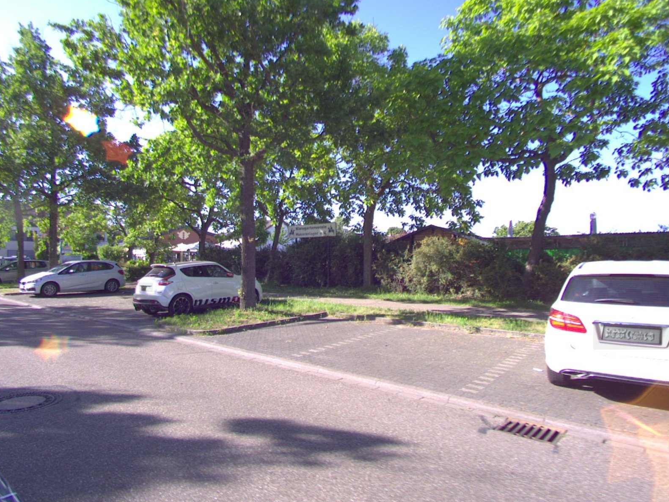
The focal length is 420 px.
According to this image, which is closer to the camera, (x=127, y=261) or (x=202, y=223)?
(x=202, y=223)

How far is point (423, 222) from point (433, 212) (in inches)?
119

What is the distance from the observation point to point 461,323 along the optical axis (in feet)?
32.0

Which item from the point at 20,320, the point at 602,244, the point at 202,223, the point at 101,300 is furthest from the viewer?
the point at 202,223

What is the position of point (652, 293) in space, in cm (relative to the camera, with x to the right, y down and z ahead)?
(332, 44, 463)

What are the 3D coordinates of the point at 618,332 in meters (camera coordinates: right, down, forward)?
(3.13, 0.88, 4.87)

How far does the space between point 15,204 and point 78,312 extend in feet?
52.6

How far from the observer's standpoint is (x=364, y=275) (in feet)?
59.6

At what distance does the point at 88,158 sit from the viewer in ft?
71.1

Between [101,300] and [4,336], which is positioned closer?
[4,336]

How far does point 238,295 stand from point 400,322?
4187 millimetres

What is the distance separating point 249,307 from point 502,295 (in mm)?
8479

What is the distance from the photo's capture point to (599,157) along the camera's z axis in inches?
705

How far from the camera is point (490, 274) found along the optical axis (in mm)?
14717

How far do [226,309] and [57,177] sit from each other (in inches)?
643

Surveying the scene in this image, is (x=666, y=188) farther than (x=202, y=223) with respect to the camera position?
No

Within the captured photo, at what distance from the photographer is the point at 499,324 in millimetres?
9649

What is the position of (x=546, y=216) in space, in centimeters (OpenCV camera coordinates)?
(685, -110, 1417)

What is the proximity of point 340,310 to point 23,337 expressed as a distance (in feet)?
24.5

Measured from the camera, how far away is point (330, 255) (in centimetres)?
1929

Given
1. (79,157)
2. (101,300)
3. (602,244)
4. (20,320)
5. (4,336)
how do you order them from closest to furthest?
1. (4,336)
2. (20,320)
3. (602,244)
4. (101,300)
5. (79,157)

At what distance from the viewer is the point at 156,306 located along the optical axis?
433 inches

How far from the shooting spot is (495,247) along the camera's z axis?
16.3 meters
